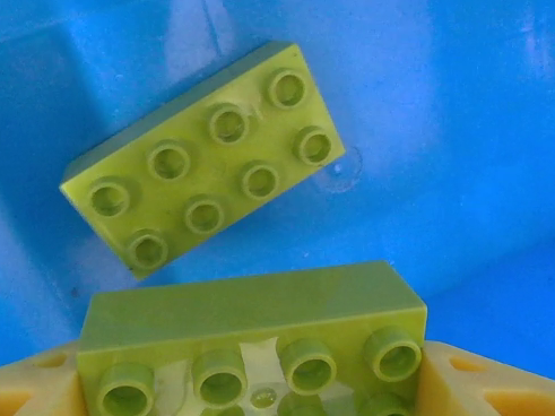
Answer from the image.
Measured end to end, the small green brick at x=239, y=139 is approximately 6.2cm.
In this photo, of the small green brick at x=239, y=139 and the glossy blue bin at x=452, y=43, the one closer to the camera is the small green brick.
The span of the small green brick at x=239, y=139 from edge to edge is 3.4cm.
